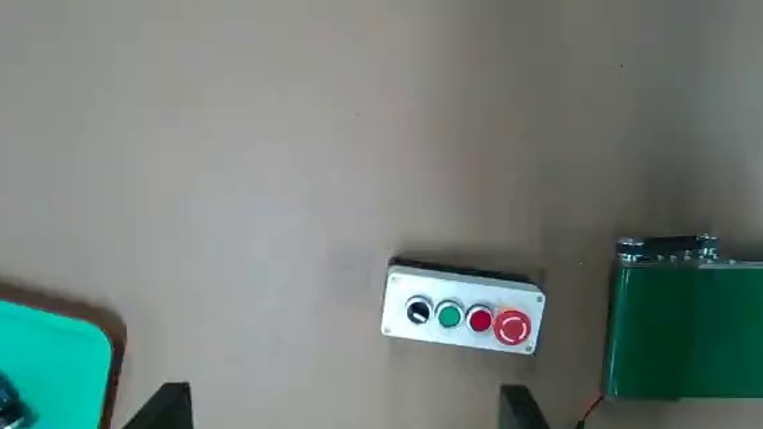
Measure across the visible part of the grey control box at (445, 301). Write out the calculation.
Actual size ≈ 17.4 cm
Edges: (382, 291), (542, 317)
Size in the image = √((542 - 382)² + (317 - 291)²) = 162 px
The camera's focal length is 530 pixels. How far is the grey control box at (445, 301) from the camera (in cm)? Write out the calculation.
Distance from the camera = focal length · actual size / size in the image = 530 · 17.4 / 162 = 56.9 cm
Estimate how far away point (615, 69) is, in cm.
58.1
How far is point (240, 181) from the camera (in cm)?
60.5
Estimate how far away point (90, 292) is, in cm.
63.0
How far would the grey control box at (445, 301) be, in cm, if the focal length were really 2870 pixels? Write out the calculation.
Distance from the camera = focal length · actual size / size in the image = 2870 · 17.4 / 162 = 308.3 cm
